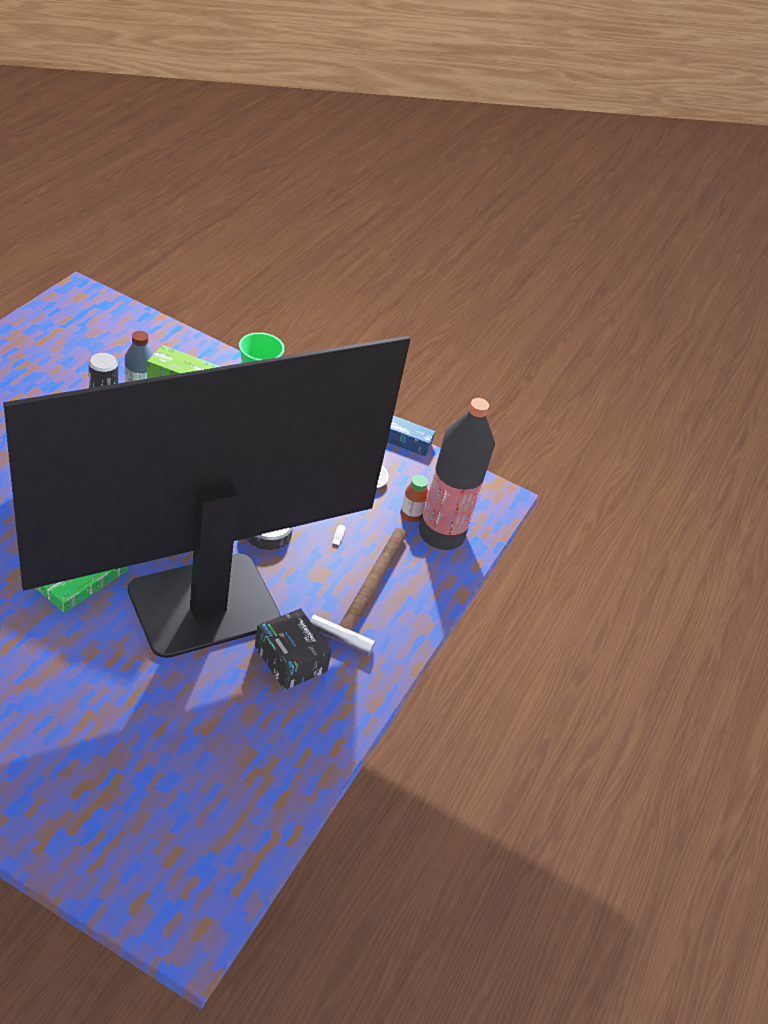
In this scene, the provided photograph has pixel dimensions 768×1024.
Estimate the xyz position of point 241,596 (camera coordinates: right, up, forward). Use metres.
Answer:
(-0.238, -0.141, 1.837)

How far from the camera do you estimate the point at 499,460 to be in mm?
3258

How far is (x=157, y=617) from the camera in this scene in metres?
1.778

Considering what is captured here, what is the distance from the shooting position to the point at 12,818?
1510mm

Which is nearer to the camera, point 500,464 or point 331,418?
point 331,418

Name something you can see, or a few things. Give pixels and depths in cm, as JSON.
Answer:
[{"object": "monitor", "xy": [198, 478], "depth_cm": 159.8}, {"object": "bottle", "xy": [414, 499], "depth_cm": 200.0}]

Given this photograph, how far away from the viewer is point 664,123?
5.133 meters

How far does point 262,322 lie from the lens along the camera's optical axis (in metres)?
3.539

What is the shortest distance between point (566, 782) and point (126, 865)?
4.214 feet

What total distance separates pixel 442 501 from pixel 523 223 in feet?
8.591

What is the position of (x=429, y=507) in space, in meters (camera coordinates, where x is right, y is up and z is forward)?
(0.081, 0.008, 1.963)

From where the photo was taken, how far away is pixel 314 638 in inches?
68.58

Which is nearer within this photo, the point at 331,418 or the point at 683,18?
the point at 331,418

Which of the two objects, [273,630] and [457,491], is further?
[457,491]

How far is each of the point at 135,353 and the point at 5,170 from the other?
2.272 m

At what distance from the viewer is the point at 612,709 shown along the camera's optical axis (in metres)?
2.680

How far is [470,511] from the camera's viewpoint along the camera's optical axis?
1952 mm

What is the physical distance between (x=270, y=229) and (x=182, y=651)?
2.515 m
